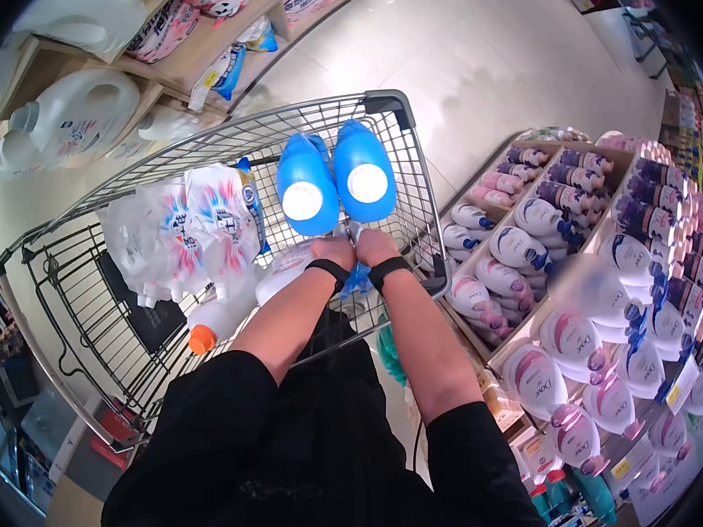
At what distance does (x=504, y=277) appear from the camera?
0.70 meters

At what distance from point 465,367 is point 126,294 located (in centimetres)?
66.6

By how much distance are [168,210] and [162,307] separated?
24.5 centimetres

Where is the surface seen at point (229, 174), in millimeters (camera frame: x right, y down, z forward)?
(-265, -198, 527)

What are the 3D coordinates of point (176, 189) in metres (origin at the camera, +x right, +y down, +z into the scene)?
(-0.385, -0.170, 0.491)

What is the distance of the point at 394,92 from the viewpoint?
33.7 centimetres

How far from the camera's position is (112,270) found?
431 mm

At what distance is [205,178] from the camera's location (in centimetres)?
46.8

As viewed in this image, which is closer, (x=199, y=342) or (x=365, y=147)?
(x=365, y=147)

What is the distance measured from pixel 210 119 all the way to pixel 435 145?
995 millimetres

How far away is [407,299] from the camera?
0.35m

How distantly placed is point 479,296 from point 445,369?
0.52 m

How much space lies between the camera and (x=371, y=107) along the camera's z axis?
0.36m

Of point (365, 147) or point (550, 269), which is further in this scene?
point (550, 269)

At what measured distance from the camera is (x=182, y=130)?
705mm

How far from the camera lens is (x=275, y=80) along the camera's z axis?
0.97m

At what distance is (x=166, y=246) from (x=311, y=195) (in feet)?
1.11

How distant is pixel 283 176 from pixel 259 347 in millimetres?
292

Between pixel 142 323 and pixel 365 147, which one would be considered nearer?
pixel 365 147

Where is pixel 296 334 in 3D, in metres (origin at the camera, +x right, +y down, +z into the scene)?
(-0.066, 0.087, 0.315)

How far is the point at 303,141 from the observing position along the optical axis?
44.1cm

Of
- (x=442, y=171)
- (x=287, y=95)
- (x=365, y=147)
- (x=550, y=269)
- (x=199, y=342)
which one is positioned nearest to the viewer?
(x=365, y=147)

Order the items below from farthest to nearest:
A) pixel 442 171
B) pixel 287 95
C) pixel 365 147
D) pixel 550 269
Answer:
pixel 442 171 → pixel 287 95 → pixel 550 269 → pixel 365 147
